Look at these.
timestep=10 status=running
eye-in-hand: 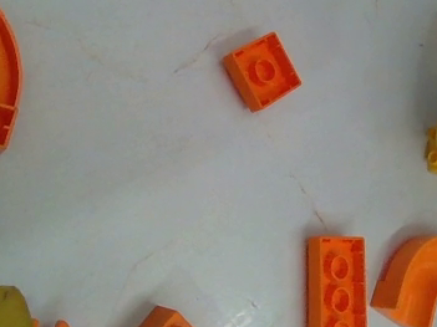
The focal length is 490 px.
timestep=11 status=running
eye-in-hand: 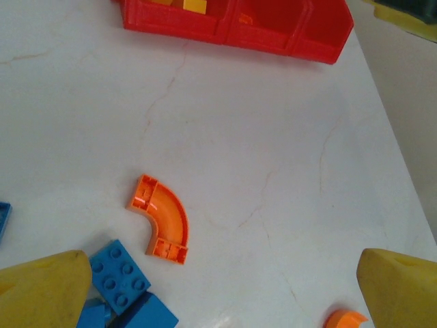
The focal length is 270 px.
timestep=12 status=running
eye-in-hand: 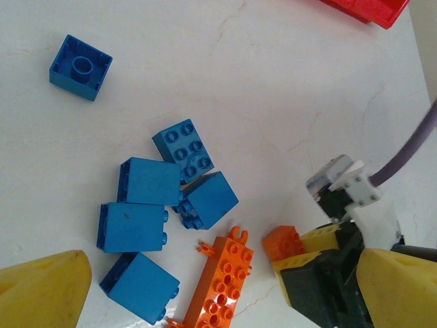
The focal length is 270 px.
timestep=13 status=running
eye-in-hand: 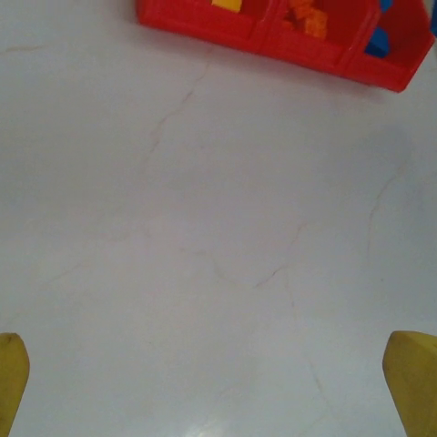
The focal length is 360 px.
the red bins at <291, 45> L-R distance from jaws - Right 8.7 cm.
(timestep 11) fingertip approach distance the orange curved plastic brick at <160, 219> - 13.0 cm.
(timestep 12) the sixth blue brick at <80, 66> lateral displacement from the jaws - Left 10.2 cm.
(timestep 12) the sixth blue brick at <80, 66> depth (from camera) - 19.2 cm.
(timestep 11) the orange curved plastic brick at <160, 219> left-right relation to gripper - Left.
